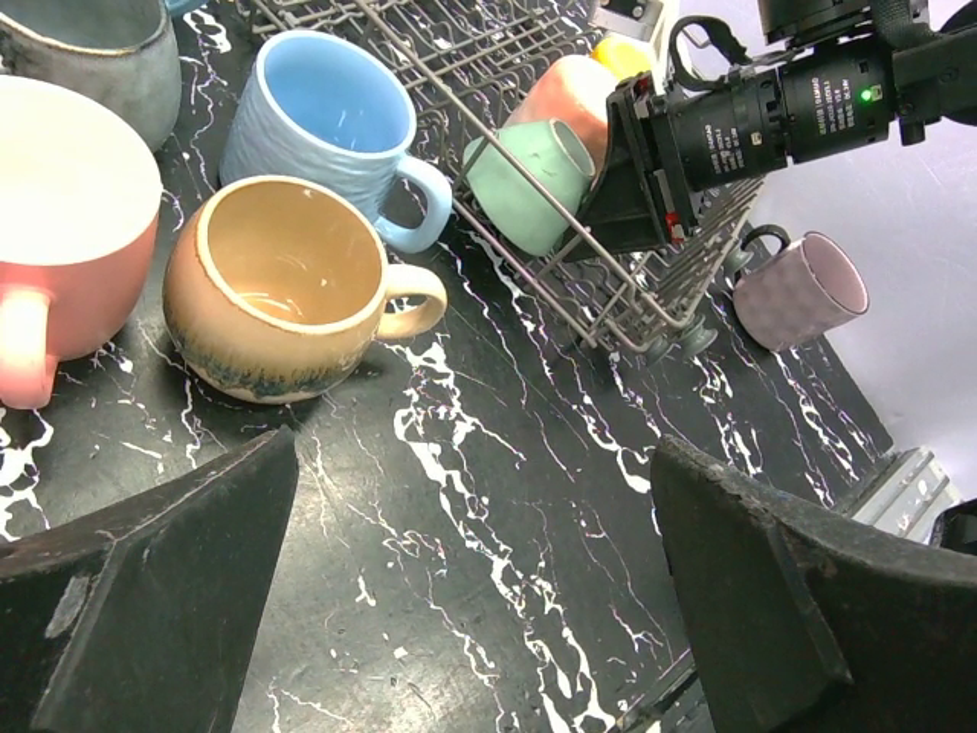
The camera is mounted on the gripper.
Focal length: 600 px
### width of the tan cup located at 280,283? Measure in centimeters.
9.3 centimeters.

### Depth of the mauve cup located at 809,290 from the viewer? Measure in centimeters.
52.8 centimeters.

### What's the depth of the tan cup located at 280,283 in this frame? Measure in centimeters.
32.6 centimeters.

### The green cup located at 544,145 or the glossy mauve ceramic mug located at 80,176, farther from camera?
The green cup.

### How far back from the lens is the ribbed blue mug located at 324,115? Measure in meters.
0.373 meters.

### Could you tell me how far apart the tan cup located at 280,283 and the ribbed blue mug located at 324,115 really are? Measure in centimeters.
12.2 centimeters.

